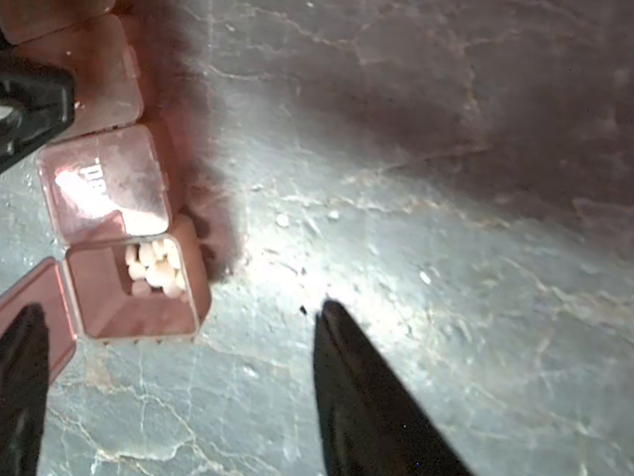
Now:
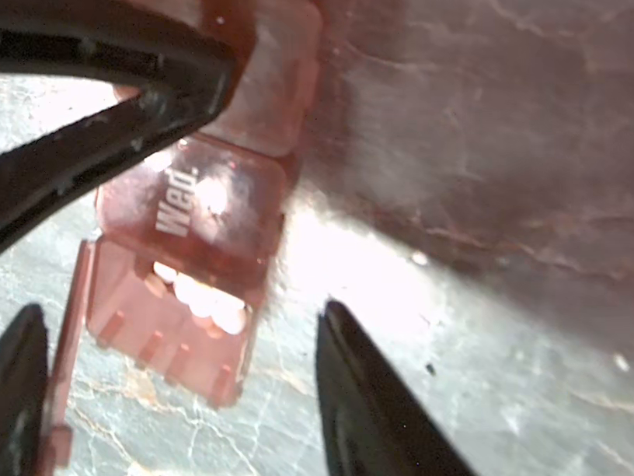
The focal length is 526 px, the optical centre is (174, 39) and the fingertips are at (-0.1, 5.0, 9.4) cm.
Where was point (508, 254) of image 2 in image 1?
[338, 207]
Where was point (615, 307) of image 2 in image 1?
[411, 234]
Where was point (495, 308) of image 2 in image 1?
[337, 251]
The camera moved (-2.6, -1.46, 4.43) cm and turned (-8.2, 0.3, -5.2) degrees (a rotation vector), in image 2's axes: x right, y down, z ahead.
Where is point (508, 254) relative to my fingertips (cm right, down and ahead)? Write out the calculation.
Same point in image 1: (338, 207)
Lens distortion: small
With the camera's turn undone = (338, 207) rotated by (8.2, -0.3, 5.2) degrees = (317, 140)
Parallax in x = 317 - 508 = -191 px
Pixels from centre = 317 - 174 = 143 px
Depth = (focal length * move right - pixels from centre * move ahead) / parallax = (526 * (-2.6) - 143 * 4.43) / (-191) = (-1367.6 - 633.49) / (-191) = -2001.09 / (-191) = 10.5 cm
Right of the camera ≈ 6.7 cm
Down from the camera ≈ 4.0 cm
From the fingertips = (right, down, depth) - fingertips = (6.7, 4.0, 10.5) - (-0.1, 5.0, 9.4) = (6.8, -1.0, 1.1) cm
Between the fingers? no
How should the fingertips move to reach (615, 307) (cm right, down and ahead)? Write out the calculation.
Same point in image 1: (411, 234)
Lens distortion: small
With the camera's turn undone = (411, 234) rotated by (8.2, -0.3, 5.2) degrees = (383, 171)
Parallax in x = 383 - 615 = -232 px
Pixels from centre = 383 - 174 = 209 px
Depth = (focal length * move right - pixels from centre * move ahead) / parallax = (526 * (-2.6) - 209 * 4.43) / (-232) = (-1367.6 - 925.87) / (-232) = -2293.47 / (-232) = 9.9 cm
Right of the camera ≈ 8.4 cm
Down from the camera ≈ 4.7 cm
From the fingertips = (right, down, depth) - fingertips = (8.4, 4.7, 9.9) - (-0.1, 5.0, 9.4) = (8.5, -0.3, 0.5) cm
Between the fingers? no
